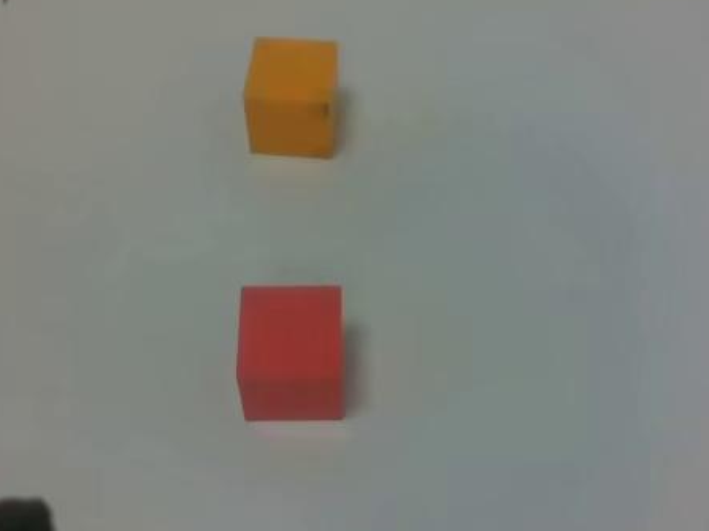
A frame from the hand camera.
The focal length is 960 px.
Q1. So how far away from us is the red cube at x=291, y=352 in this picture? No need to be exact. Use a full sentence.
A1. The distance between the camera and the red cube at x=291, y=352 comes out to 0.37 m.

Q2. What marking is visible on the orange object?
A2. There is a small dark spot near the right edge of its front face.

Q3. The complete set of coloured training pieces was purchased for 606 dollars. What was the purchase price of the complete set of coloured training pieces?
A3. 606 dollars

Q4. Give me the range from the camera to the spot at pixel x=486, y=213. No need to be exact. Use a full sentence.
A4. The z-distance from the camera to the spot at pixel x=486, y=213 is 0.46 m.

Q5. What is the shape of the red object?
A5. The red object is shaped like a cube.

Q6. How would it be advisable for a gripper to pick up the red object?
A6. It is advisable to grasp it squarely by two opposite flat sides and lift it straight up.

